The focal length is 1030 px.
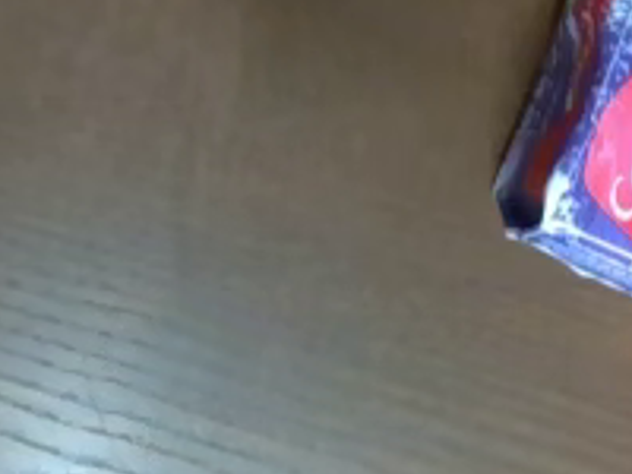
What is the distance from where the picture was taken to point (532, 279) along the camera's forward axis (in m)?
0.32

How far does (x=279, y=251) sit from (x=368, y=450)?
0.07 metres

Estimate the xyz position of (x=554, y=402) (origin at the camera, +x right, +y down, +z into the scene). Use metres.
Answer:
(0.076, 0.052, 0.320)

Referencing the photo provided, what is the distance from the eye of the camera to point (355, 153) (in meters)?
0.31

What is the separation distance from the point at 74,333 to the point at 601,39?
0.563 ft

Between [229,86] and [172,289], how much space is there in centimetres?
6.2

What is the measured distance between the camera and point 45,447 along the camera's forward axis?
0.31 metres

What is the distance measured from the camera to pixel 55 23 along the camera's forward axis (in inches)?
11.81

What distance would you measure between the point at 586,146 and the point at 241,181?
104 mm

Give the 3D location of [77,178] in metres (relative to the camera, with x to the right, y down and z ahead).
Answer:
(-0.069, -0.017, 0.304)

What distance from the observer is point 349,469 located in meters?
0.32

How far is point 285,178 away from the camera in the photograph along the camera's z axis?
30.8 centimetres

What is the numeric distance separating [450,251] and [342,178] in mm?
40

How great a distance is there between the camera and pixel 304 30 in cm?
30.5

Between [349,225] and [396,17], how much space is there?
64 mm

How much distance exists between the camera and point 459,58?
309mm

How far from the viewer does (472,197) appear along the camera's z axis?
0.31 meters

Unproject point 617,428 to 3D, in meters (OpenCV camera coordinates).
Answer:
(0.097, 0.061, 0.322)
